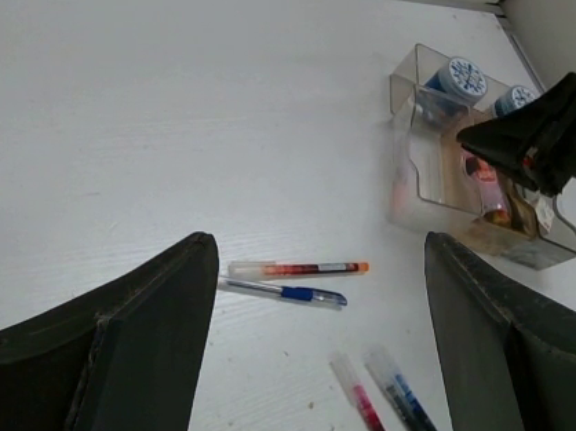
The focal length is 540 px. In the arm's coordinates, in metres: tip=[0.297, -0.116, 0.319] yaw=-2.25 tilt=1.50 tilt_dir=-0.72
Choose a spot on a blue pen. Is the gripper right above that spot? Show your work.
Blue pen: at (301, 293)
Going straight down, the gripper lands at: (128, 428)
Error right in the picture ≈ 0.123 m
Error up in the picture ≈ 0.121 m
Picture right, in the arm's axes = (cos(yaw), sin(yaw)) = (cos(-2.25), sin(-2.25)) = (-0.628, -0.778)
Picture up, in the arm's axes = (-sin(yaw), cos(yaw)) = (0.778, -0.628)
Move = error right × picture right + error up × picture up = 0.123 × (-0.628, -0.778) + 0.121 × (0.778, -0.628) = (0.017, -0.172) m
Target = tip + move = (0.297, -0.116) + (0.017, -0.172) = (0.314, -0.288) m
Length of the move = √(0.017² + (-0.172)²) = 0.173 m
Lined up (within 0.02 m)? 0.173 ≥ 0.02, so no
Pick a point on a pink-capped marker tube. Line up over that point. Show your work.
Pink-capped marker tube: at (341, 365)
Going straight down, the gripper lands at: (128, 428)
Error right in the picture ≈ 0.169 m
Error up in the picture ≈ 0.067 m
Picture right, in the arm's axes = (cos(yaw), sin(yaw)) = (cos(-2.25), sin(-2.25)) = (-0.628, -0.778)
Picture up, in the arm's axes = (-sin(yaw), cos(yaw)) = (0.778, -0.628)
Move = error right × picture right + error up × picture up = 0.169 × (-0.628, -0.778) + 0.067 × (0.778, -0.628) = (-0.054, -0.174) m
Target = tip + move = (0.297, -0.116) + (-0.054, -0.174) = (0.243, -0.290) m
Length of the move = √((-0.054)² + (-0.174)²) = 0.182 m
Lined up before the move (within 0.02 m)? 0.182 ≥ 0.02, so no
